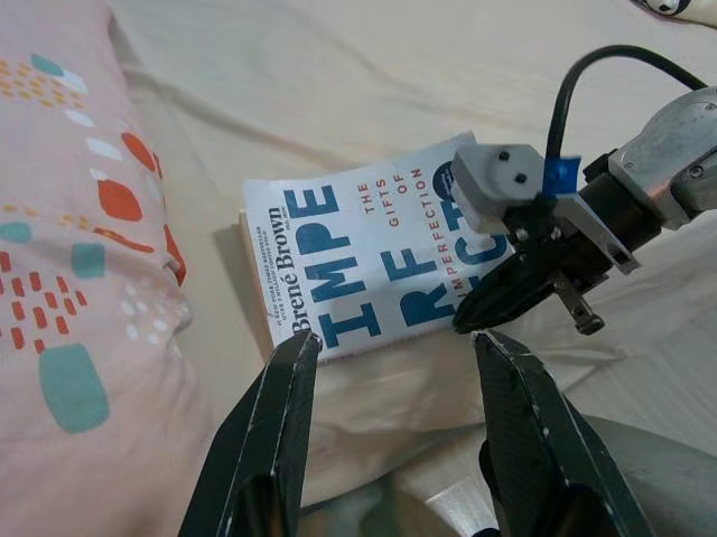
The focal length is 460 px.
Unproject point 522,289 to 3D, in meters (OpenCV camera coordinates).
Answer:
(0.098, 0.012, 0.283)

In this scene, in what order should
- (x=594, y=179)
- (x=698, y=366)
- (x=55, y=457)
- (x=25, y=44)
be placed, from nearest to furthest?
1. (x=55, y=457)
2. (x=594, y=179)
3. (x=25, y=44)
4. (x=698, y=366)

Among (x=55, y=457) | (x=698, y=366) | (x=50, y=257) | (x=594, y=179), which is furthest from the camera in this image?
(x=698, y=366)

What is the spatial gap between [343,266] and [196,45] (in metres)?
0.37

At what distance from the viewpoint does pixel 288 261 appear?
333mm

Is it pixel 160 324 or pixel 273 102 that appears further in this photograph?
pixel 273 102

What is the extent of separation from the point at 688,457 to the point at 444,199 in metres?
0.25

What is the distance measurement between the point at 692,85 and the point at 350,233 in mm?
233

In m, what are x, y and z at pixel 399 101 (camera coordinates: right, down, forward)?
(0.040, -0.190, 0.515)

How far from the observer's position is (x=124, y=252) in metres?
0.23

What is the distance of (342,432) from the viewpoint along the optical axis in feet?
1.07

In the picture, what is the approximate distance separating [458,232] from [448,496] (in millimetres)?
474

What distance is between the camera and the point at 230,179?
15.92 inches

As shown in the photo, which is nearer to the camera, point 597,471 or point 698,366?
point 597,471

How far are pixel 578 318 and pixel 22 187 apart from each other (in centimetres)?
29.3

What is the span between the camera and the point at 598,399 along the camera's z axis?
0.82 meters

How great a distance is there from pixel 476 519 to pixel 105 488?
0.60m

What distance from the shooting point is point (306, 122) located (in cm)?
46.6

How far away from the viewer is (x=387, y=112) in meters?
0.50

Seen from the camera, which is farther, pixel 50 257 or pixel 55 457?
pixel 50 257

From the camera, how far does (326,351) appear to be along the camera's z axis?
1.025 ft

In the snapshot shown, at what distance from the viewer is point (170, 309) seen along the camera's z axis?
0.25 meters

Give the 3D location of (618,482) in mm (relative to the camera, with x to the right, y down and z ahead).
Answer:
(37, 31, 67)
